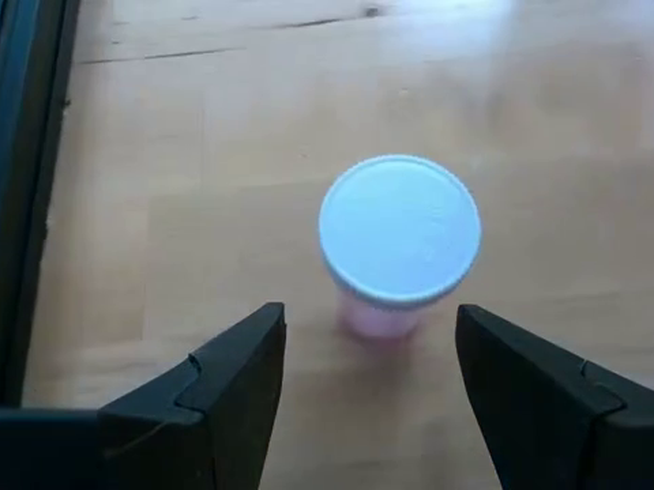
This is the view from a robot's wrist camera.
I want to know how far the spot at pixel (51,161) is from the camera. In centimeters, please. 15.0 centimetres
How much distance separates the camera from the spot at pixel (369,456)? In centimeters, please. 11.6 centimetres
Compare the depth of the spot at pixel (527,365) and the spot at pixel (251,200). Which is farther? the spot at pixel (251,200)
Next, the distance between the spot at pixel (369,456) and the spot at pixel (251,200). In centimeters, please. 8.4 centimetres
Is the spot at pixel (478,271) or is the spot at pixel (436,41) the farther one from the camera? the spot at pixel (436,41)
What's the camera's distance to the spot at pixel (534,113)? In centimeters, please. 14.9 centimetres
